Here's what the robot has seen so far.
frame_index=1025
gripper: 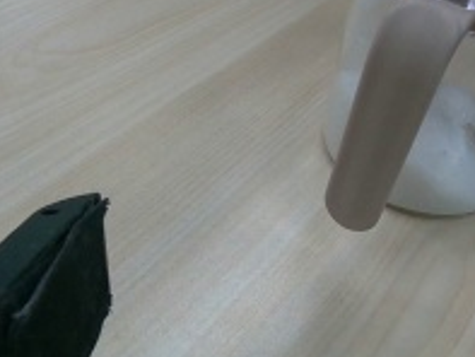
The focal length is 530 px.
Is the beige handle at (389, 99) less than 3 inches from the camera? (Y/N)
N
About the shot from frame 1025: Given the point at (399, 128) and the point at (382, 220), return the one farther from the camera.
the point at (382, 220)
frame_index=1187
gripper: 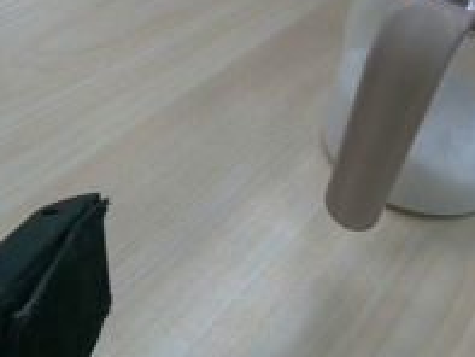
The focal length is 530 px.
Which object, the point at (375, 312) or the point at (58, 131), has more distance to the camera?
the point at (58, 131)
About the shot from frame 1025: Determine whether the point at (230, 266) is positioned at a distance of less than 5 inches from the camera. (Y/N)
N
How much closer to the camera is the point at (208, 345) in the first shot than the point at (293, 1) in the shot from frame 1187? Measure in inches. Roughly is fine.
5 inches
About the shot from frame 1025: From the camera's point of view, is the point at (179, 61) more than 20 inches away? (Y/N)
N
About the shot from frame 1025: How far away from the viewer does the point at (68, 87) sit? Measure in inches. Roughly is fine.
9 inches
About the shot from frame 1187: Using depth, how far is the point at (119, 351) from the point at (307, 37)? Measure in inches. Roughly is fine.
7 inches
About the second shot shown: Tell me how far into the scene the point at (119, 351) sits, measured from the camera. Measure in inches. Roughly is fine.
6 inches
